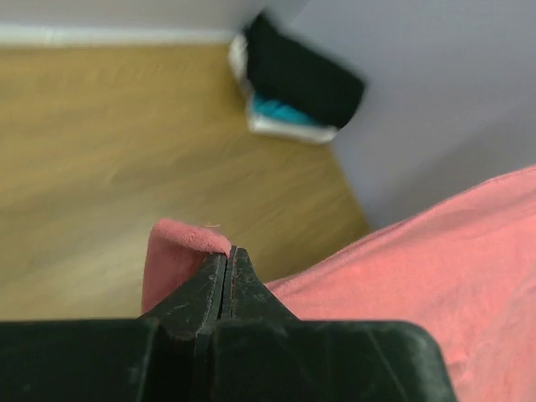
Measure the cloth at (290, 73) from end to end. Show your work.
Actual span: about 26.9 cm
Endpoints: (246, 44), (352, 114)
Apparent span = sqrt((352 - 246)^2 + (114 - 44)^2) = 127 px
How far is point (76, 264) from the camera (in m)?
0.460
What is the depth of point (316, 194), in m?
0.791
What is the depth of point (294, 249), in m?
0.696
